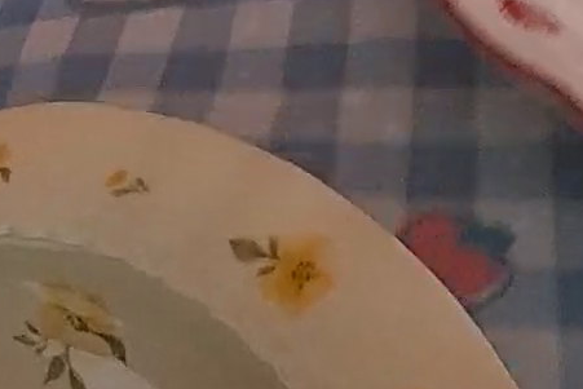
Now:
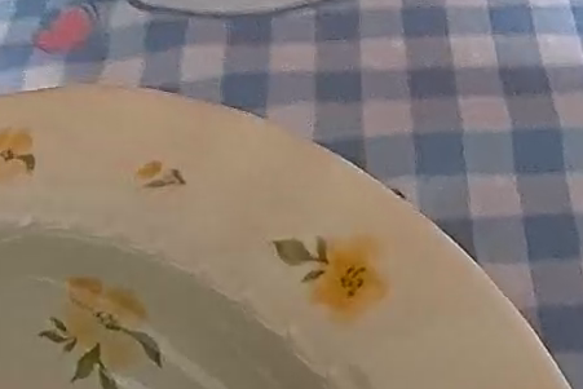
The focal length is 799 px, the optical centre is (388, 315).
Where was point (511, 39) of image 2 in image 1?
out of view
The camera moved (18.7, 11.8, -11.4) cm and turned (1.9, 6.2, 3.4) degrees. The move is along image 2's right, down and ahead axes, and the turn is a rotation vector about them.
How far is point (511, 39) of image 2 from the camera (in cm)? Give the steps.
In image 1: out of view, so can't triangulate
Estimated depth ≈ 25.1 cm
